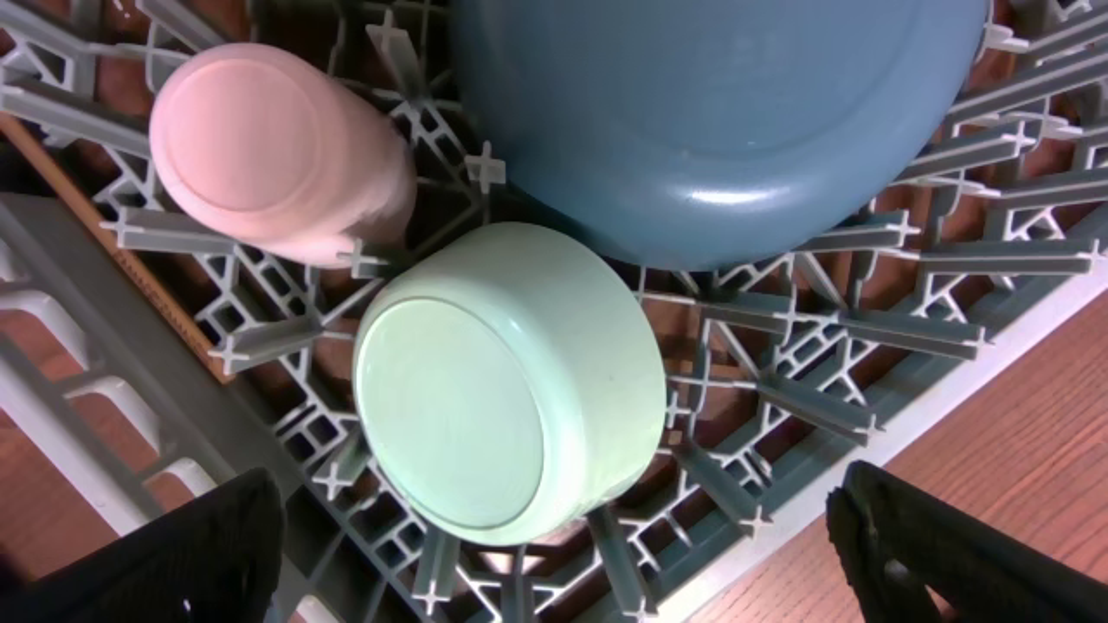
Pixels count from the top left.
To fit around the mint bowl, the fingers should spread 0.11 m.
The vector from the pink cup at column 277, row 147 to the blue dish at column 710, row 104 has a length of 0.14 m.
